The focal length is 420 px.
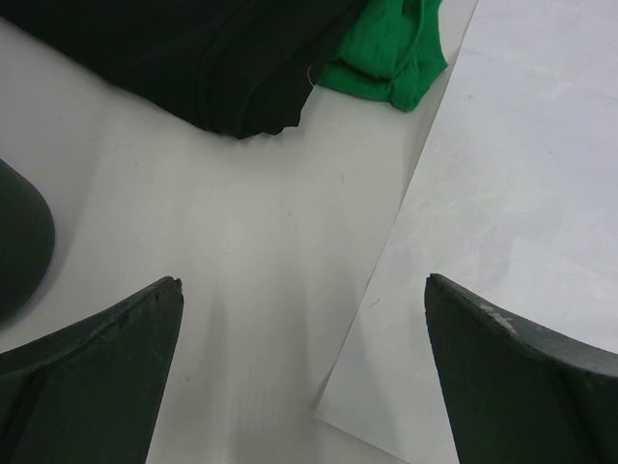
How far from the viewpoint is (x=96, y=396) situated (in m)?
0.087

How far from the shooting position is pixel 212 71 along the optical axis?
0.217 meters

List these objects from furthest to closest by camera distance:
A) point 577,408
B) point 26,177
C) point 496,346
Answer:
point 26,177, point 496,346, point 577,408

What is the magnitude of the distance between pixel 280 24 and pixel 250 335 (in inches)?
6.30

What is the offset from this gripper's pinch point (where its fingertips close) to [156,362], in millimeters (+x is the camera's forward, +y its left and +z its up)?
(-28, 42, -19)

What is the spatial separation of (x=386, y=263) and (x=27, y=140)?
0.695ft

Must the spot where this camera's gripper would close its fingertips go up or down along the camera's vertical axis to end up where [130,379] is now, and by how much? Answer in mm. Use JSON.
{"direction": "down", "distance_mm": 18}

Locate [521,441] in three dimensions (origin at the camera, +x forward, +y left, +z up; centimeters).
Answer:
(8.2, -4.2, -4.1)

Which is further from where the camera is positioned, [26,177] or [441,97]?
[441,97]

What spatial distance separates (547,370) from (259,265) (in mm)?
151

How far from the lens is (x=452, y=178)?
0.766ft

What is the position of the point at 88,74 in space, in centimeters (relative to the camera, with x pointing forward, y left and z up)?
(26.1, 13.9, 9.9)

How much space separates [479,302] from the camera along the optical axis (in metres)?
0.112

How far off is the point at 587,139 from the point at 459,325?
20.6 centimetres

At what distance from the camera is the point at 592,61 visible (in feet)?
0.938

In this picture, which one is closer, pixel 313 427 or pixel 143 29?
pixel 313 427

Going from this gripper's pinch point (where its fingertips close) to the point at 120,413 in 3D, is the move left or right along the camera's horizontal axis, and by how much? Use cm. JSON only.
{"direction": "left", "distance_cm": 4.2}

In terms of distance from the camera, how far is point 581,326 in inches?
7.79

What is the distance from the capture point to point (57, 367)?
0.244ft

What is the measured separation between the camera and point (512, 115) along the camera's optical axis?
258mm

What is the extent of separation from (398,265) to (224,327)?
0.090 m

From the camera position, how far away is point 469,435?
10.8cm

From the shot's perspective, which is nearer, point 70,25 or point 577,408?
point 577,408

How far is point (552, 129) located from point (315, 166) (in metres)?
0.150

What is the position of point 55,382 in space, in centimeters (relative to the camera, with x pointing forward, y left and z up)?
(7.3, 4.5, -2.7)

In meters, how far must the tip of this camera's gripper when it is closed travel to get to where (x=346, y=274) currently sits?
0.062

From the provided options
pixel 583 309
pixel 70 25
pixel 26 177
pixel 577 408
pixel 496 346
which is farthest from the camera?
pixel 70 25
